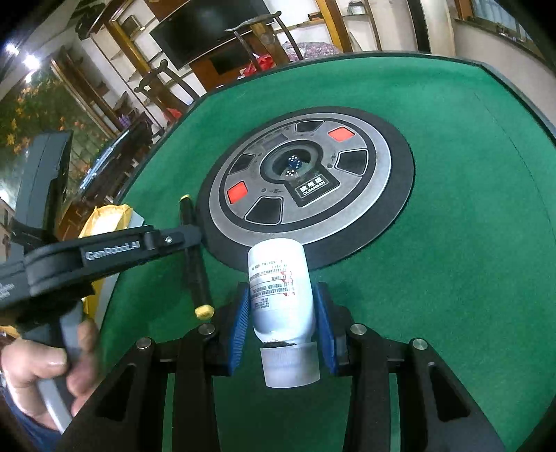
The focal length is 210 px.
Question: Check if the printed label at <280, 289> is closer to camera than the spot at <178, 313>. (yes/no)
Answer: yes

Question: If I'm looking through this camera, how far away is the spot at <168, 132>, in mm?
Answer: 475mm

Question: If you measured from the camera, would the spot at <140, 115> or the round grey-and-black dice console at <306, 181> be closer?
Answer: the round grey-and-black dice console at <306, 181>

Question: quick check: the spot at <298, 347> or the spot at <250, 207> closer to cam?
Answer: the spot at <298, 347>

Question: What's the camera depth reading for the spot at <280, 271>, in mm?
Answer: 106mm

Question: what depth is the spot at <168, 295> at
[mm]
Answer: 179mm

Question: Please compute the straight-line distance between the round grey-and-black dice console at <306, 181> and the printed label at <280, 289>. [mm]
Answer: 115mm

